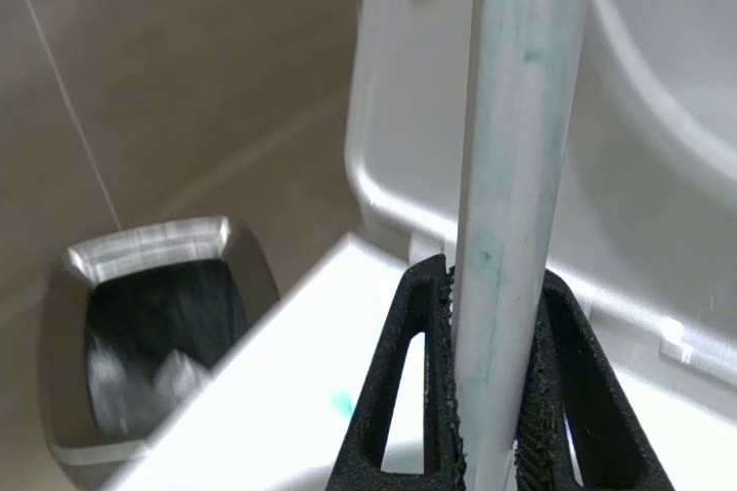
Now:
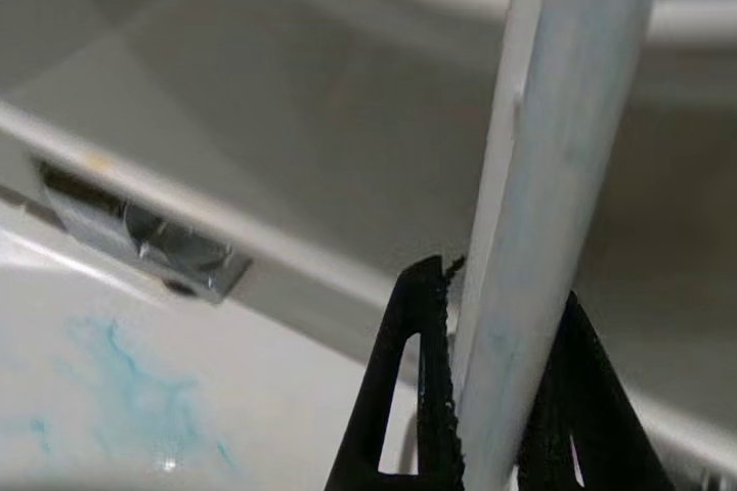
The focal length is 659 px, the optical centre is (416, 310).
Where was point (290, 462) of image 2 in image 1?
hidden
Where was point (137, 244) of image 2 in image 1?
hidden
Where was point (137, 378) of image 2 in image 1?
hidden
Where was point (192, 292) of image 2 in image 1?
hidden
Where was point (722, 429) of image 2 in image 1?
out of view
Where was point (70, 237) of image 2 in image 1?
hidden
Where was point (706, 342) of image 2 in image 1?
out of view
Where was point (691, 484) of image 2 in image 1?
out of view
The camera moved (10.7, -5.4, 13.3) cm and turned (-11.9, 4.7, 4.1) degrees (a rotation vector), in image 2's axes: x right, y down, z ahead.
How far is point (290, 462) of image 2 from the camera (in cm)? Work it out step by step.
Same point in image 1: hidden, so can't triangulate
Depth ~ 18.6 cm
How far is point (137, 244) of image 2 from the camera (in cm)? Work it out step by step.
Same point in image 1: hidden, so can't triangulate
Depth ~ 20.5 cm
